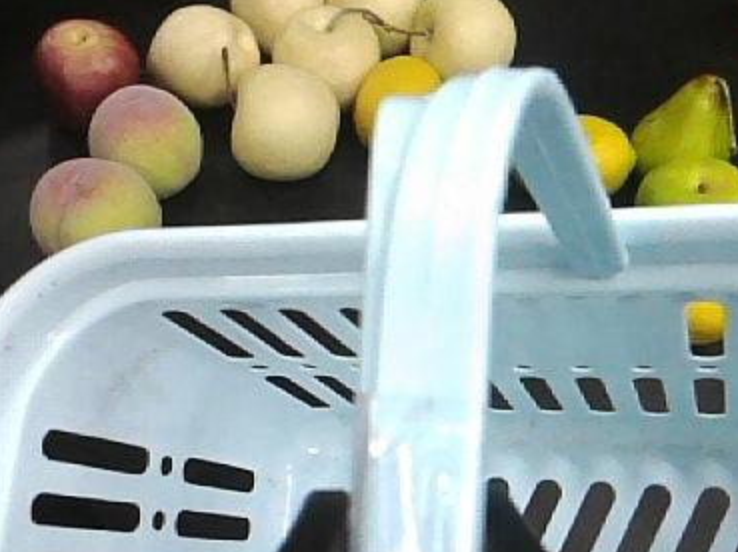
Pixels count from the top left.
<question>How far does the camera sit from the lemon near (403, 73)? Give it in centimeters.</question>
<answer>72cm</answer>
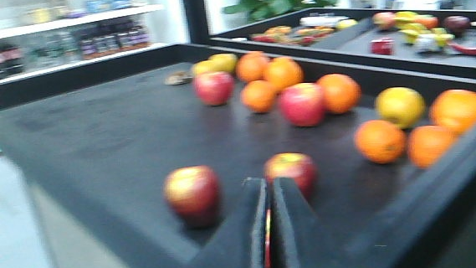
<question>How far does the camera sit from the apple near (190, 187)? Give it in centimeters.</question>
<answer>55cm</answer>
